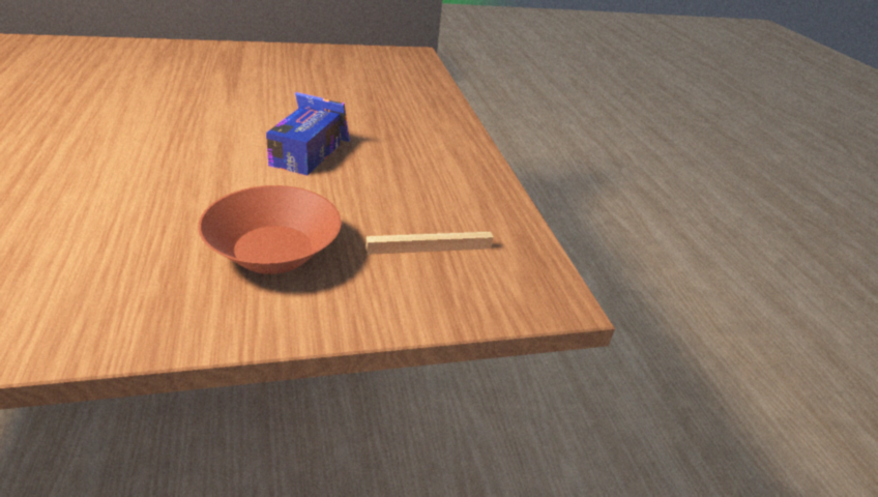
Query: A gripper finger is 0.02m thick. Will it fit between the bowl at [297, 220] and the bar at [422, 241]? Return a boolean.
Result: True
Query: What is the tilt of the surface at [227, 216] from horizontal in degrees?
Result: 50°.
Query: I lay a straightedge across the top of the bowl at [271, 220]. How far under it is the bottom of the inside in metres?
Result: 0.04m.
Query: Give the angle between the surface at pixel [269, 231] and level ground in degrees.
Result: 1°.
